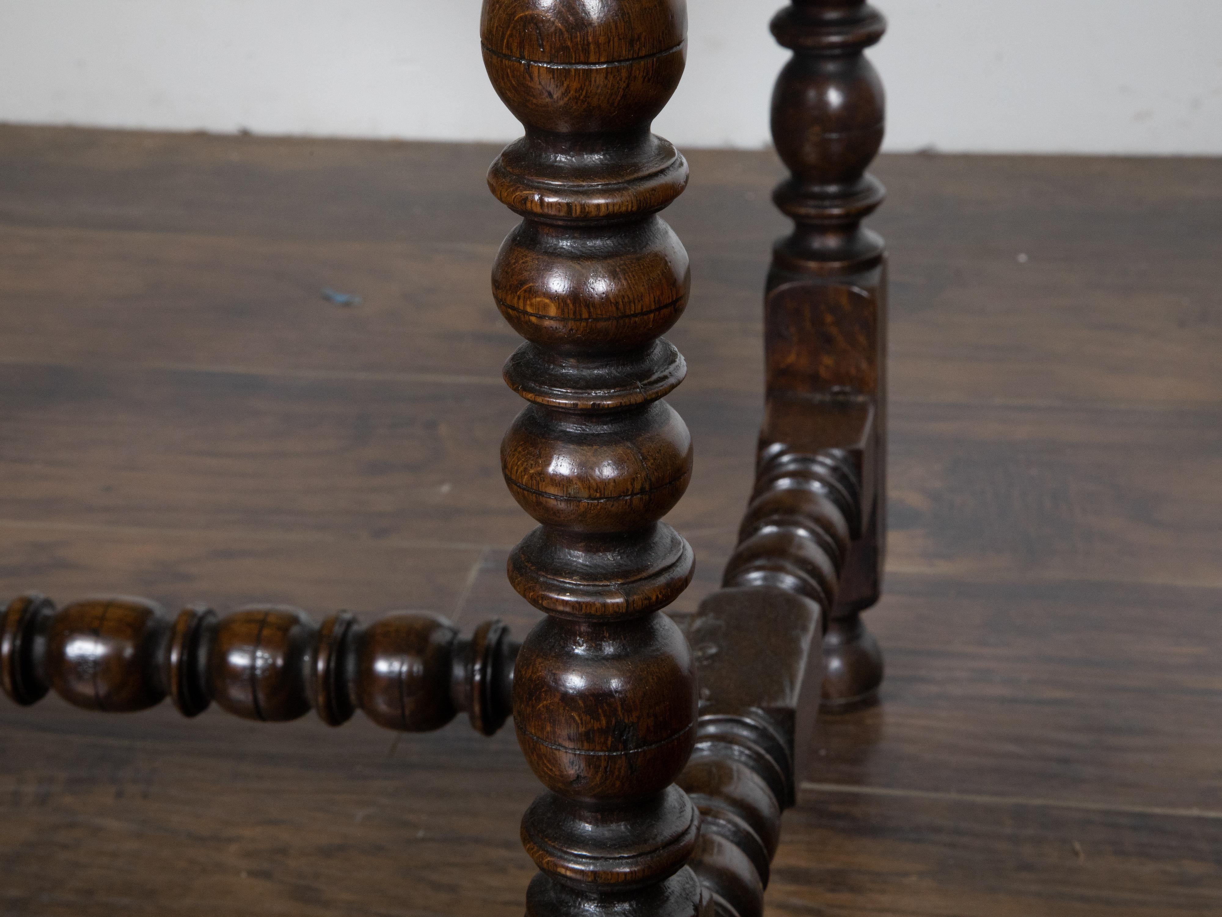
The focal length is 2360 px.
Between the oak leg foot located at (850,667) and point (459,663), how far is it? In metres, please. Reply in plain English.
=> The distance is about 0.229m.
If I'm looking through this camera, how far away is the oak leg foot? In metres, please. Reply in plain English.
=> Looks like 1.022m.
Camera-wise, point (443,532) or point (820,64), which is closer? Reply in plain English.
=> That's point (820,64).
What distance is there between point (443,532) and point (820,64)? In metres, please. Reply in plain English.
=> Straight line: 0.338m.
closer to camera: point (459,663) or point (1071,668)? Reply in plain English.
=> Closer: point (459,663)
